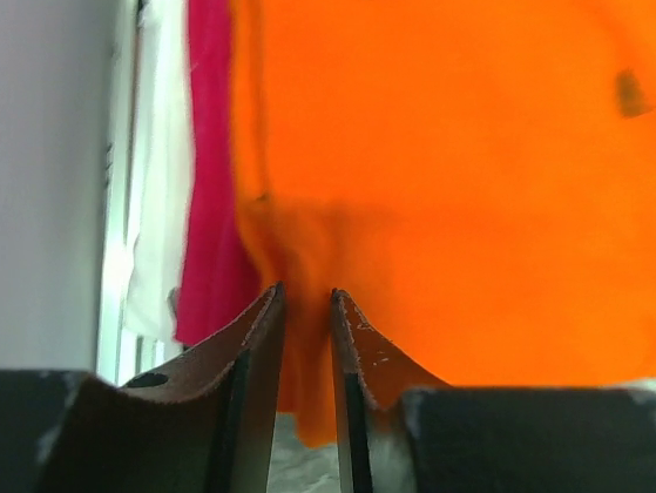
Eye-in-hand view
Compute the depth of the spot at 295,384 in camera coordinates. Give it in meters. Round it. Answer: 0.16
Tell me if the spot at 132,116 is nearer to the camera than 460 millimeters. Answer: Yes.
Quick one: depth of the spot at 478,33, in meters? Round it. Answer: 0.18
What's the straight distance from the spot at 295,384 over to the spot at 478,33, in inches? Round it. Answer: 6
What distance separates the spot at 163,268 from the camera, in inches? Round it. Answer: 8
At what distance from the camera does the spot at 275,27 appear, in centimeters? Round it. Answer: 16
